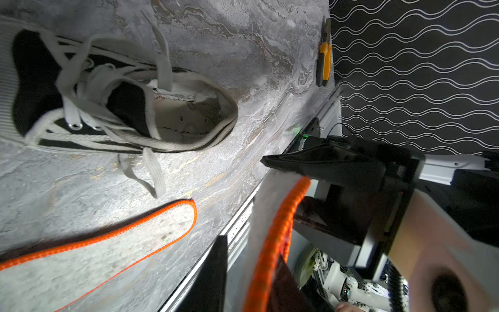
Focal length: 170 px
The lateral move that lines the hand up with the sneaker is 106 mm to the left.
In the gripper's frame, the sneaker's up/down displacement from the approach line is 62 mm up.
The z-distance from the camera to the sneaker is 127 mm.
